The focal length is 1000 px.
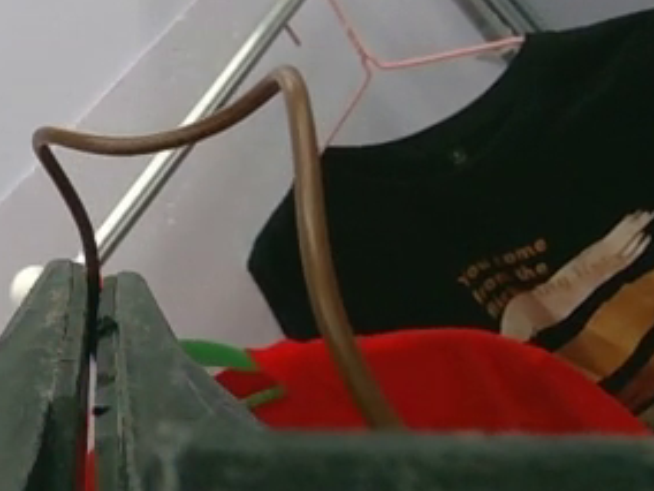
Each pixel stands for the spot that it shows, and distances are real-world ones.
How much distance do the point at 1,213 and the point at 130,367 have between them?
75.5 cm

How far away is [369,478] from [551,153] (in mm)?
812

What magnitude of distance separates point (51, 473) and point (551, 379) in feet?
1.778

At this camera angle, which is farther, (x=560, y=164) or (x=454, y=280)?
(x=454, y=280)

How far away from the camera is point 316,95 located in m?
1.002

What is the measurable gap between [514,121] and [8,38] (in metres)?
0.426

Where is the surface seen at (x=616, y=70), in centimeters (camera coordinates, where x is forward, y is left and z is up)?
(78.6, -20.6, 13.0)

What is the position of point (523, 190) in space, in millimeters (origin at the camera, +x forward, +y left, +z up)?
(848, -151, 46)

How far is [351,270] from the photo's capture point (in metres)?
0.906

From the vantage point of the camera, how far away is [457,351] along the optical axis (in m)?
0.594

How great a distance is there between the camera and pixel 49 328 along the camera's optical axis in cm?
11.0

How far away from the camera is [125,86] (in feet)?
2.915

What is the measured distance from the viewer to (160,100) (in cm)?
90.7

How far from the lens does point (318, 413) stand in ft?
2.132

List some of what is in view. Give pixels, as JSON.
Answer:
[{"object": "brown cable", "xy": [291, 102]}]

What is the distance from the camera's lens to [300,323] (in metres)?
0.932

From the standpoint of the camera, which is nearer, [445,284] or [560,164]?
[560,164]
